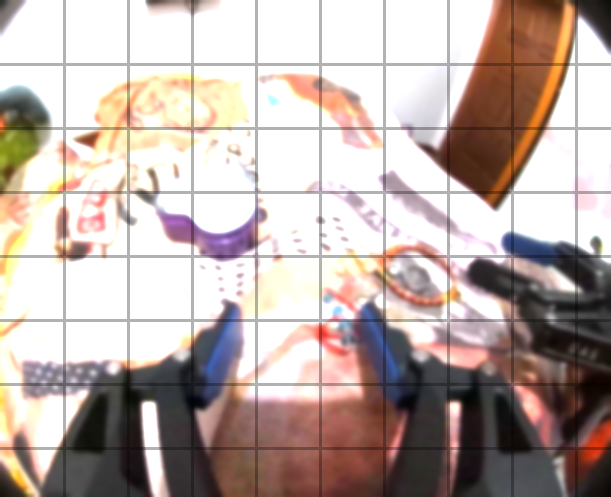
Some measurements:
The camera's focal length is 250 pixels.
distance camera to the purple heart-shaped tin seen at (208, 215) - 20 cm.
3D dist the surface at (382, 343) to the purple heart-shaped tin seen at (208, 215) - 17 cm.
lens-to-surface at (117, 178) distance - 22 cm.
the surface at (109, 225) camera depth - 19 cm.
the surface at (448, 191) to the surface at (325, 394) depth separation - 20 cm.
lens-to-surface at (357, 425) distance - 9 cm.
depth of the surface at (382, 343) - 9 cm.
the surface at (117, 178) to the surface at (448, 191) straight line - 44 cm.
